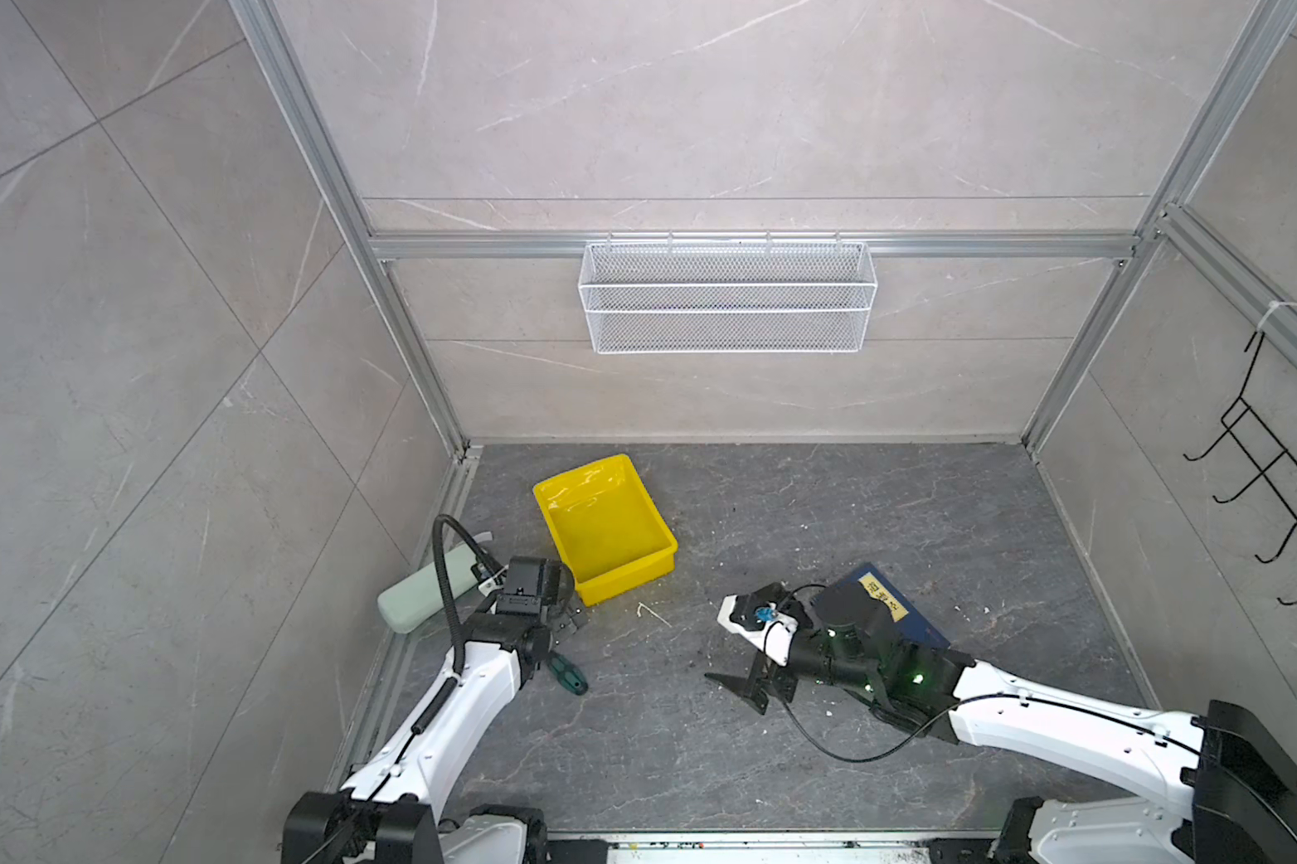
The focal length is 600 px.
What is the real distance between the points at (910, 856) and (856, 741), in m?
0.15
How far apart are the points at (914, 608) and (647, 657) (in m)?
0.44
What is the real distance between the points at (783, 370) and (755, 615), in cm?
63.5
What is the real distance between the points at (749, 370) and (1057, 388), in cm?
59.5
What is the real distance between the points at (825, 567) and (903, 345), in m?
0.43
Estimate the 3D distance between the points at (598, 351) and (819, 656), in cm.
60.0
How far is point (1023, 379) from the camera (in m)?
1.17
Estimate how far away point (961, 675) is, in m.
0.57
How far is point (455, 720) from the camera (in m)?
0.50
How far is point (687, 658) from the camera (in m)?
0.94
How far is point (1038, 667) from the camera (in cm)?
93.5
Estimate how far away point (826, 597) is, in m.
0.60
